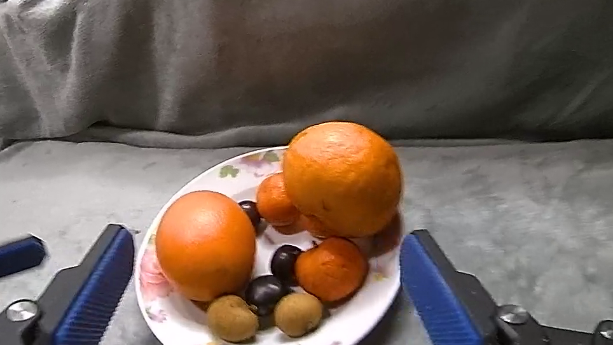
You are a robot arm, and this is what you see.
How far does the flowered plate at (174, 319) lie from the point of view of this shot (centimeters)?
Estimated at 21.8 centimeters.
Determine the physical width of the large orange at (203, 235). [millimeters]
About 61 millimeters.
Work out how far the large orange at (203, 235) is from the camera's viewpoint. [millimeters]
Close to 218 millimeters.
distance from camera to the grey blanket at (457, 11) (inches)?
It's roughly 9.4 inches from the lens.
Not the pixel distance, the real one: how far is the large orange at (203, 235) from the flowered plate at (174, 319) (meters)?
Approximately 0.060 meters.
